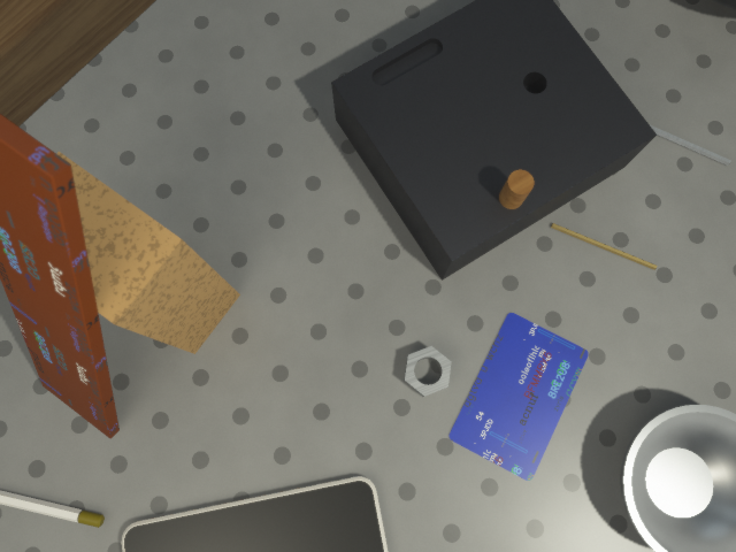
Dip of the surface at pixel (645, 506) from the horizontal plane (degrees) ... 41°
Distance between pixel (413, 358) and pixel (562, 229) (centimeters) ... 12.6 cm
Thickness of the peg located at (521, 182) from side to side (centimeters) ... 1.4 cm
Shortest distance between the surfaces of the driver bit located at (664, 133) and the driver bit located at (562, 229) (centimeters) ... 8.2 cm
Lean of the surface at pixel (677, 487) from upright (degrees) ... 90°
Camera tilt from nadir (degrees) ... 12°
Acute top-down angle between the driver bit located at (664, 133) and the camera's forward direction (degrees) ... 62°
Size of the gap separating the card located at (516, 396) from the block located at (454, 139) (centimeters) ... 3.9 cm
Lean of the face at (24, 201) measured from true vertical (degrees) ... 25°
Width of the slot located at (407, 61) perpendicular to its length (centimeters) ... 1.1 cm
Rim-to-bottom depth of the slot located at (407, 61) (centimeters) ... 0.5 cm
